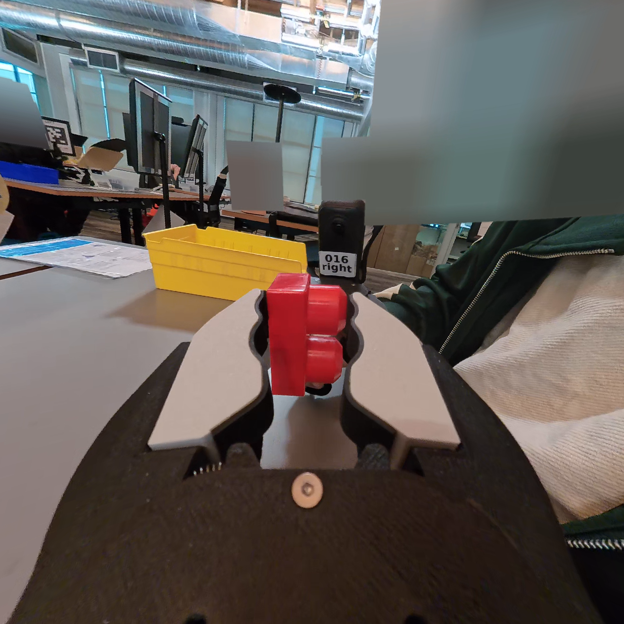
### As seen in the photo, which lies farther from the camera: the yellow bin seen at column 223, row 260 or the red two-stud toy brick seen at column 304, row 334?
yellow bin

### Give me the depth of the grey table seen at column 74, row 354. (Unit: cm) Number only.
29.8

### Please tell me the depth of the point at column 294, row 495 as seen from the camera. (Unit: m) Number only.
0.050

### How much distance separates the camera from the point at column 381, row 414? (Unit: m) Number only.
0.068

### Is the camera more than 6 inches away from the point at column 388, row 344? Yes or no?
no

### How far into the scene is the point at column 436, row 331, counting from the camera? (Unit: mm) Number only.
372

